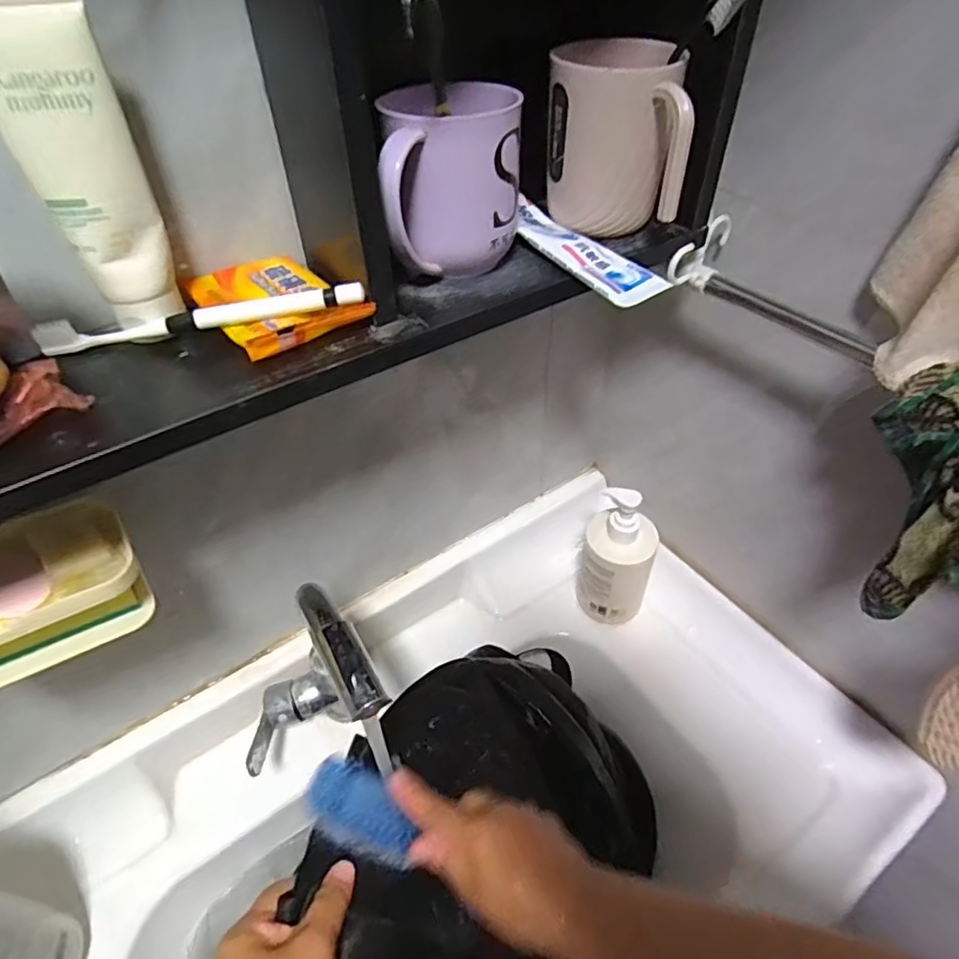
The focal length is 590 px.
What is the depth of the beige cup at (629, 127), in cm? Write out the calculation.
Opposite edges: (619, 38), (619, 237)
Actual span: about 13.1 cm
Span in the image = 237 - 38 = 199 px
Depth = focal length * actual span / span in the image = 590 * 13.1 / 199 = 38.8 cm
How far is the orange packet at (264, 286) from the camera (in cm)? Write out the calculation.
Opposite edges: (185, 286), (375, 309)
Actual span: about 11.3 cm
Span in the image = sqrt((375 - 185)^2 + (309 - 286)^2) = 191 px
Depth = focal length * actual span / span in the image = 590 * 11.3 / 191 = 34.9 cm
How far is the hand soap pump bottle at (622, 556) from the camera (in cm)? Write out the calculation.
Opposite edges: (635, 490), (596, 621)
Actual span: about 14.8 cm
Span in the image = sqrt((635 - 596)^2 + (621 - 490)^2) = 137 px
Depth = focal length * actual span / span in the image = 590 * 14.8 / 137 = 63.7 cm
